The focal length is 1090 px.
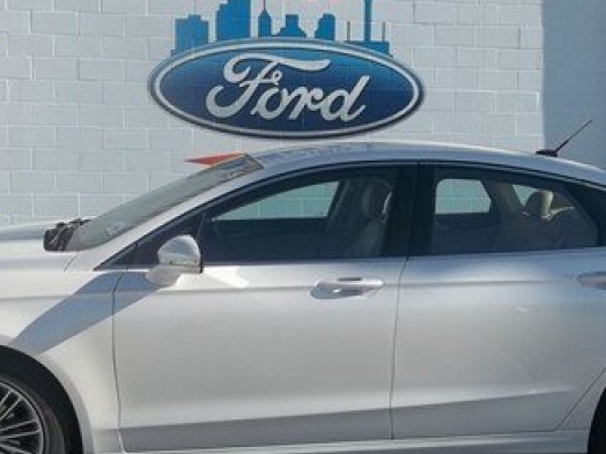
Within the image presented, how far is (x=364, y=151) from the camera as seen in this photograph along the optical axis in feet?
16.5

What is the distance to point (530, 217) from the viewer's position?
4.96 meters

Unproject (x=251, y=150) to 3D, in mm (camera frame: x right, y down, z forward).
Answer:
(-495, -736, 10553)

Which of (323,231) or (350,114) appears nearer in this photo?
(323,231)

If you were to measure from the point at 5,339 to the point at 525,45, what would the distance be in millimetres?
7425

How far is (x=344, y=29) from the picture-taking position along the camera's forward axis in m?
10.5

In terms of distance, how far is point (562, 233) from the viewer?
194 inches

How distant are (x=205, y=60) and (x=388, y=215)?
19.4 ft

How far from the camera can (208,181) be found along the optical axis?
16.7 ft

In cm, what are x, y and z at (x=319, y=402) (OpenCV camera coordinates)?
(7, 75, 462)

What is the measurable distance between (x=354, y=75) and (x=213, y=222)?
6040mm

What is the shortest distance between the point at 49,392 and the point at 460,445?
1.79 meters

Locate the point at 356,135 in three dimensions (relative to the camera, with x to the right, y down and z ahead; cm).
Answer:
(53, -90, 1068)

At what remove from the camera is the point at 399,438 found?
186 inches

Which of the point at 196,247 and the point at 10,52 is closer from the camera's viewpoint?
the point at 196,247

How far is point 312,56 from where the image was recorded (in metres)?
10.5

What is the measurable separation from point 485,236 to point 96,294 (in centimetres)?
173

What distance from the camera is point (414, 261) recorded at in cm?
473

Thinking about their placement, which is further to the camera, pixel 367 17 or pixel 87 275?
pixel 367 17

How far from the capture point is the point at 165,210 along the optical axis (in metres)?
4.74

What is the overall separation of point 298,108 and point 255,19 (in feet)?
3.08
